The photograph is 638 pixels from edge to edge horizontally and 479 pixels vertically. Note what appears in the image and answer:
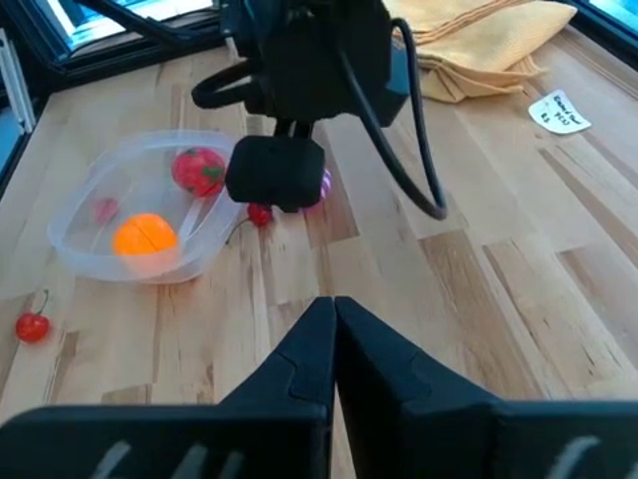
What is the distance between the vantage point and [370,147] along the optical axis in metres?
0.451

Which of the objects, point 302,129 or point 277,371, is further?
point 302,129

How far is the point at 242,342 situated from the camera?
1.065 feet

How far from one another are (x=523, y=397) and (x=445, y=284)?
0.304 ft

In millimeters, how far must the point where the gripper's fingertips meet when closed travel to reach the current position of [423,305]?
227

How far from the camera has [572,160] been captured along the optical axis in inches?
15.57

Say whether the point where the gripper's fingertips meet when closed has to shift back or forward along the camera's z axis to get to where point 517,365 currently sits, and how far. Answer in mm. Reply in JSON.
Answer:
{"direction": "forward", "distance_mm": 175}

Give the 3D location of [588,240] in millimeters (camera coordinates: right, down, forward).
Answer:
(204, 0, 338)

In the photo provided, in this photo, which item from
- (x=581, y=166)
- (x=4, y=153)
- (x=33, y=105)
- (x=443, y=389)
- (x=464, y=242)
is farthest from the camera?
(x=33, y=105)

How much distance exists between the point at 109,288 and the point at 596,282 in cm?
39.1

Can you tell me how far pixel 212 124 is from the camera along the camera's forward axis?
53.1 cm

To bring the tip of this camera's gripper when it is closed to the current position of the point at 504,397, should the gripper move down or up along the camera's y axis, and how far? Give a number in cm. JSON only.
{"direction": "down", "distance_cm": 7.9}

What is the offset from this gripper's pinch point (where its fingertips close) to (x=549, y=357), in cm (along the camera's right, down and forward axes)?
(14.3, 5.7, 17.6)

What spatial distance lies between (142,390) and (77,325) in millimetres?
99

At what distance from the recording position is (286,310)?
337 millimetres

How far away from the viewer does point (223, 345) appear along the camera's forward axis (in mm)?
325

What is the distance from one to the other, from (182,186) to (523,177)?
0.320 meters

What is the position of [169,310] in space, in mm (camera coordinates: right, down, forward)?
(-125, 59, 354)

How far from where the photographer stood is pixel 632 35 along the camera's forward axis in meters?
0.486

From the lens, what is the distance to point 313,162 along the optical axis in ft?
0.878

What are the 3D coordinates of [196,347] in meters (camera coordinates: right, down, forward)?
(-0.095, 0.083, 0.327)

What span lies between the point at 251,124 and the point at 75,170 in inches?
8.82

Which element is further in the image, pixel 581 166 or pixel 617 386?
pixel 581 166

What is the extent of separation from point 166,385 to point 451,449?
1.006ft

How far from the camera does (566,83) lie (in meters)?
0.470

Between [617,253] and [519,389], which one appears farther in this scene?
[617,253]

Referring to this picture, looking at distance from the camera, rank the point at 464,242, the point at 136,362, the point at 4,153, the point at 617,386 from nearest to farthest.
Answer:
the point at 617,386
the point at 136,362
the point at 464,242
the point at 4,153
